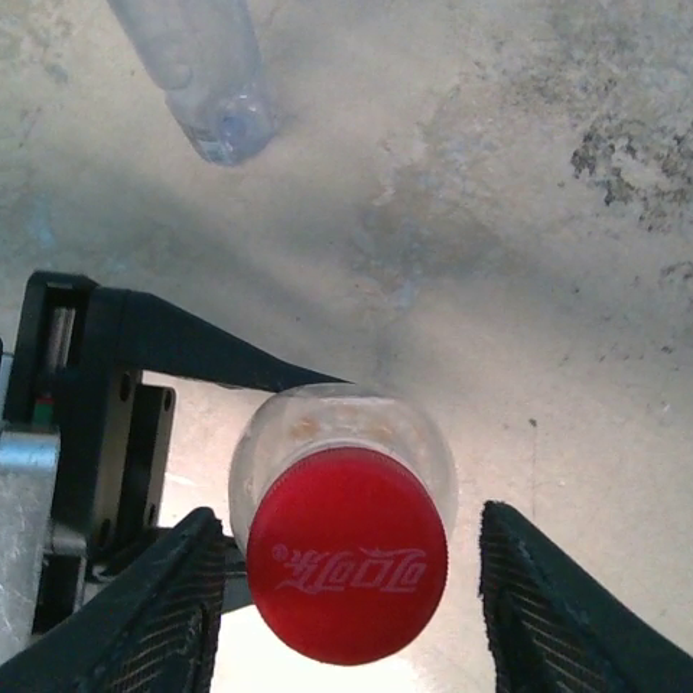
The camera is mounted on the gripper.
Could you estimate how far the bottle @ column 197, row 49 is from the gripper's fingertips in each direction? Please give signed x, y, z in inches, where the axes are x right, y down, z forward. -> -2.5, -6.2, 5.6
